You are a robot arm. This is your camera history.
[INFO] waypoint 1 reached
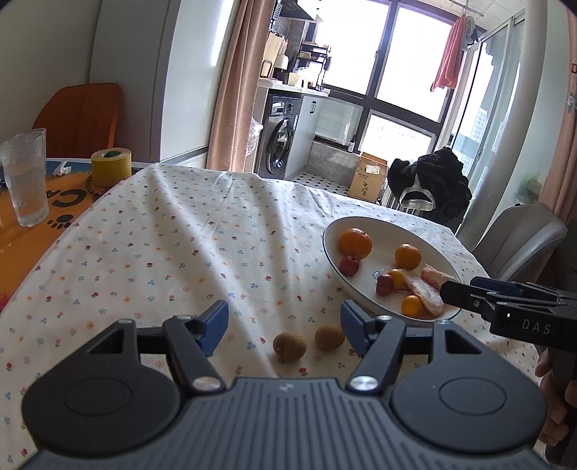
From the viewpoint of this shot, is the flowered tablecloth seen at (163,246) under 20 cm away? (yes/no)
no
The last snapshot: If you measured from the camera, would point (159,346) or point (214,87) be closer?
point (159,346)
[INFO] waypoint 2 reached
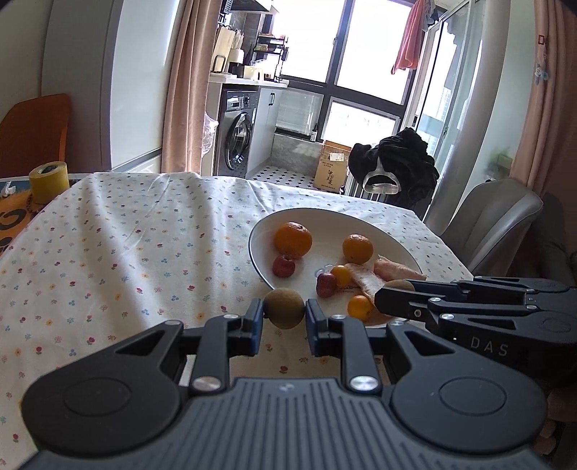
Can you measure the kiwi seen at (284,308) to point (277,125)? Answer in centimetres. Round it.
291 cm
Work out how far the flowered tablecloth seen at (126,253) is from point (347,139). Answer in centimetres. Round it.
285 cm
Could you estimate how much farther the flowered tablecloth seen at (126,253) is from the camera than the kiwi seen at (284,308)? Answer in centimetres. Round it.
12 cm
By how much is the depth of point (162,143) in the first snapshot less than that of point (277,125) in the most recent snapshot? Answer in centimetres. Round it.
188 cm
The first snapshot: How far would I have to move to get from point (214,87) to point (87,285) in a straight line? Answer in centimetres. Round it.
108 cm
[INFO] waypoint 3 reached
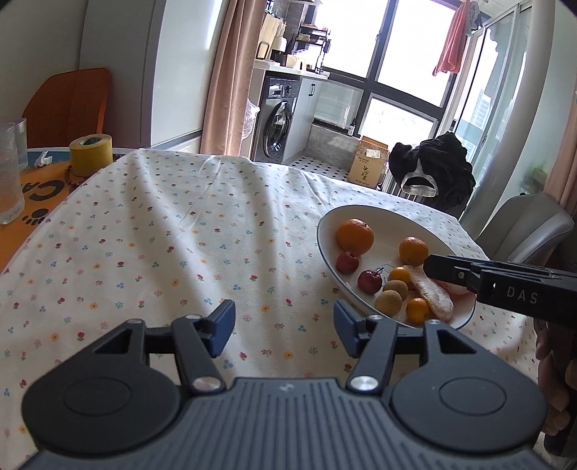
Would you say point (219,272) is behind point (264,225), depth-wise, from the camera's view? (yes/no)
no
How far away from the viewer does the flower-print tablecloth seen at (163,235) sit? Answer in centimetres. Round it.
26 cm
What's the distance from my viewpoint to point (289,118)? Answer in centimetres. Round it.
195 cm
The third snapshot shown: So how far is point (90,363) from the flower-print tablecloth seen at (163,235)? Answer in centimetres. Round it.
22 cm
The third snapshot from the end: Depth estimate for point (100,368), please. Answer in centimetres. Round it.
6 cm
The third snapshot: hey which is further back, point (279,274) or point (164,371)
point (279,274)
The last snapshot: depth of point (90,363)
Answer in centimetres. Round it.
6 cm
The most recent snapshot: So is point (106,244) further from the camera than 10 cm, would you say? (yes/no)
yes
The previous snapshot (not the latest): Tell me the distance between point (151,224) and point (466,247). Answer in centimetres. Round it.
125 cm
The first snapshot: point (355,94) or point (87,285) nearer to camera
point (87,285)
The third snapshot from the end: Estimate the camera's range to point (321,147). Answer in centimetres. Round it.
282 cm
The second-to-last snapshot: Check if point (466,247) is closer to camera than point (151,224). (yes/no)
no
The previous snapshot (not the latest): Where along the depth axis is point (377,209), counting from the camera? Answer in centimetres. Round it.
53 cm
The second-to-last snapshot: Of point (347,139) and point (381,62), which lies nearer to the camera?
point (381,62)
